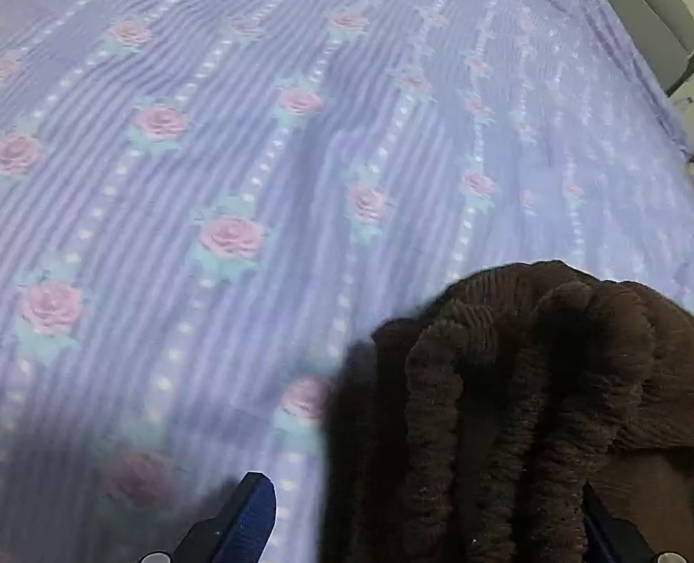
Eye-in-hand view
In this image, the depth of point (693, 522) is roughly 5 in.
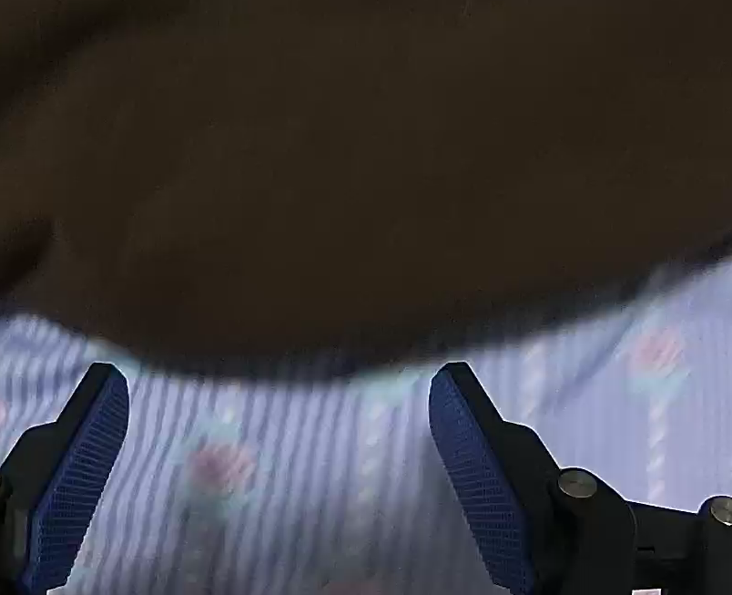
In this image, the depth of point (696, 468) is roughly 7 in.
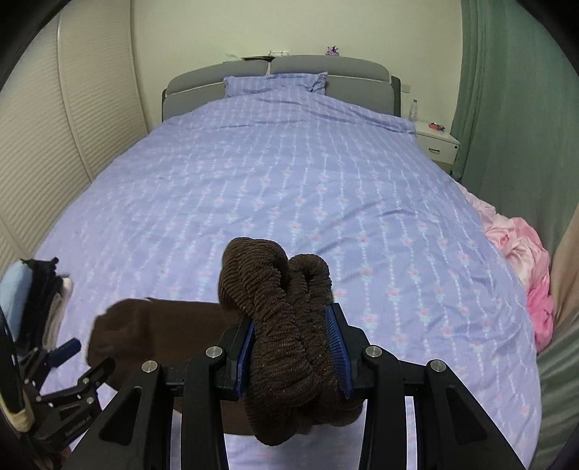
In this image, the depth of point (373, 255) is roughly 16 in.
